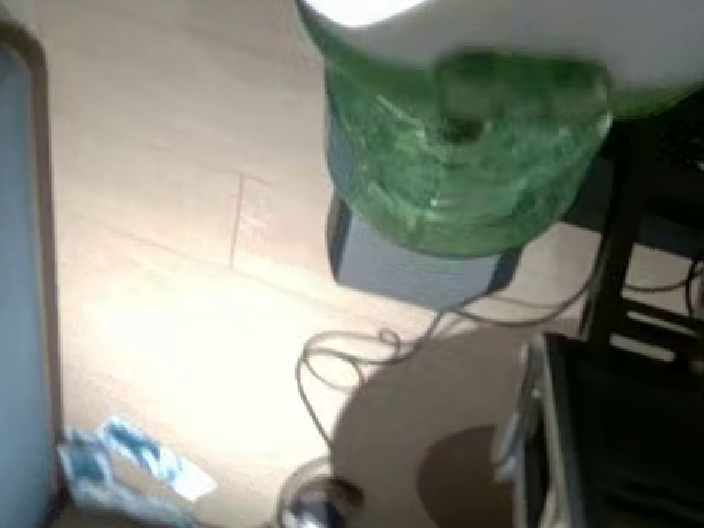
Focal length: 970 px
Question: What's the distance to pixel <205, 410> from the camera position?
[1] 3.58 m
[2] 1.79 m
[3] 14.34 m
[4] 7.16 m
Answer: 2

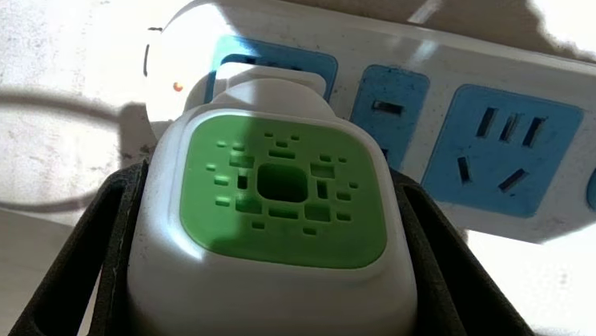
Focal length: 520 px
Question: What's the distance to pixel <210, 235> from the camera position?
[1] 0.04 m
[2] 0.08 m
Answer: 2

